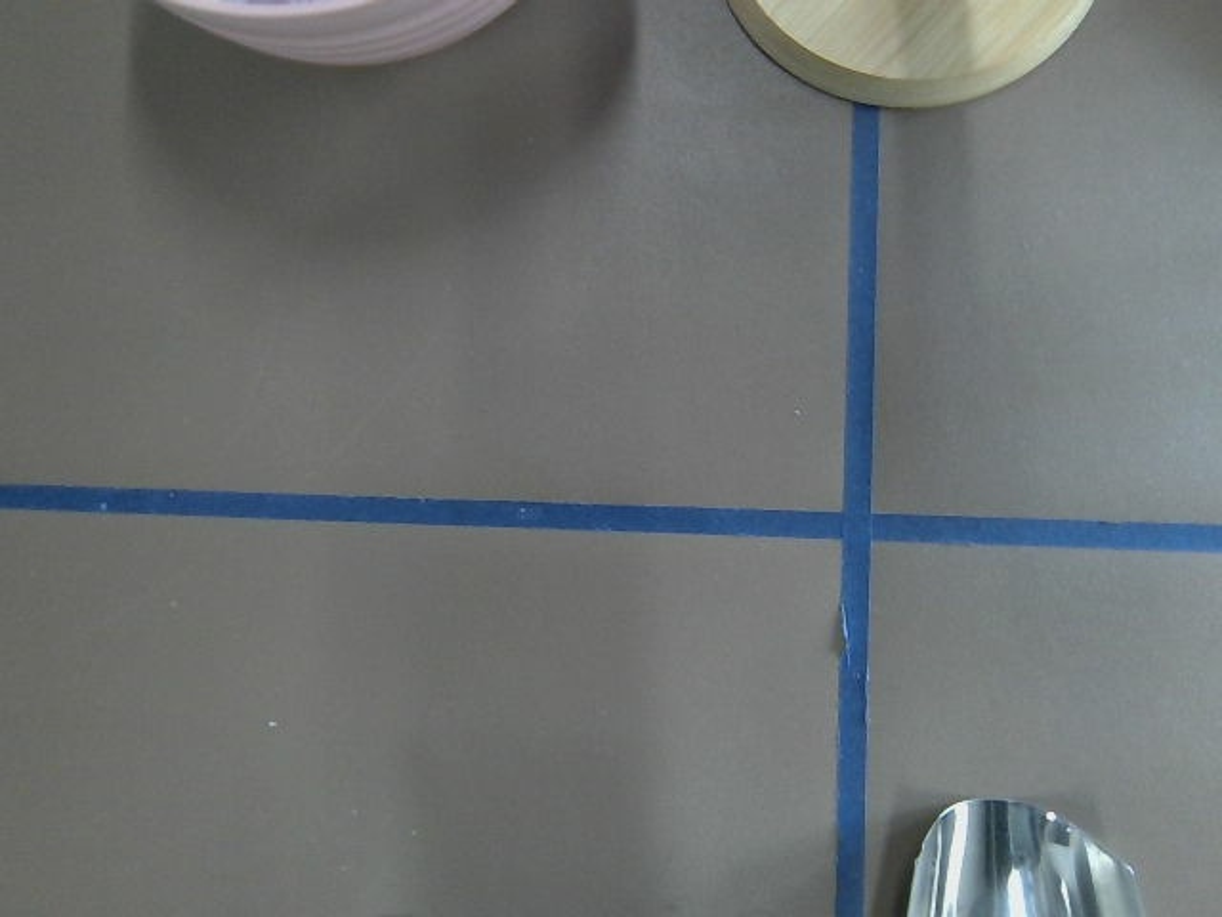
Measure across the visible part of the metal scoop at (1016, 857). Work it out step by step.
Physical span ≈ 6.5 cm
Edge pixels: (919, 857), (1114, 857)
Span in pixels = 1114 - 919 = 195 px
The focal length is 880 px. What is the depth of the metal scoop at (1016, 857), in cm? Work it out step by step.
Distance = focal length × physical span / span in pixels = 880 × 6.5 / 195 = 29.3 cm
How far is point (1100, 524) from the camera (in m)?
0.32
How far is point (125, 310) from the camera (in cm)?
34.7
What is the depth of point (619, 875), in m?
0.32
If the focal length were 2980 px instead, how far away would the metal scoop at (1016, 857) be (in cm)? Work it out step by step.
Distance = focal length × physical span / span in pixels = 2980 × 6.5 / 195 = 99.3 cm
